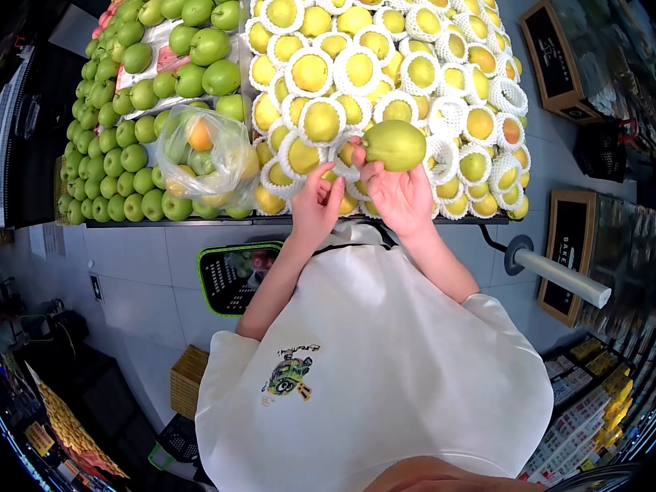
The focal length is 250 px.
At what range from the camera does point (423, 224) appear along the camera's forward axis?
0.350 metres

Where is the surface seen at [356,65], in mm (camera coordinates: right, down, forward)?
(47, -307, 346)

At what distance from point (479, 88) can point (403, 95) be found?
184 mm

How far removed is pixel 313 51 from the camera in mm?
339

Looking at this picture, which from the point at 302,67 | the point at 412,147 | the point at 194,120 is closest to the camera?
the point at 412,147

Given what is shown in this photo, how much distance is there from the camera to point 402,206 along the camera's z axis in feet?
1.090

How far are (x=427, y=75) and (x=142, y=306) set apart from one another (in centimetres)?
234.0

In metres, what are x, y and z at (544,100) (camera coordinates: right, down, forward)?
(1.597, -1.036, 1.078)

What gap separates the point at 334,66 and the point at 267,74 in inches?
5.60

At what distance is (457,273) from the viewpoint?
401mm

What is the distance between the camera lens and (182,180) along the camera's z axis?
0.409m

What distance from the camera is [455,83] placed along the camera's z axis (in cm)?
36.5

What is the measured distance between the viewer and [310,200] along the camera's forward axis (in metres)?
0.378

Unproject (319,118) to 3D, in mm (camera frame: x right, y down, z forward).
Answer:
(-14, -204, 367)

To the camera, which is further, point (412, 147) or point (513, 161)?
point (513, 161)

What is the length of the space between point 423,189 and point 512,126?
335mm

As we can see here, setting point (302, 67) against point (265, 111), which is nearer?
point (302, 67)

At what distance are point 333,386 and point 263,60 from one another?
55.2 cm

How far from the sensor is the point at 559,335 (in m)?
1.619

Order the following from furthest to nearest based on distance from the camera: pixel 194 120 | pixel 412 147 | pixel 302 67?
pixel 194 120 → pixel 302 67 → pixel 412 147

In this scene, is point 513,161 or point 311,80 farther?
point 513,161

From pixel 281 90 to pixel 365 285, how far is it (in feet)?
1.280

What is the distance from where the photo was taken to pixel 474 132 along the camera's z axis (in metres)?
0.410
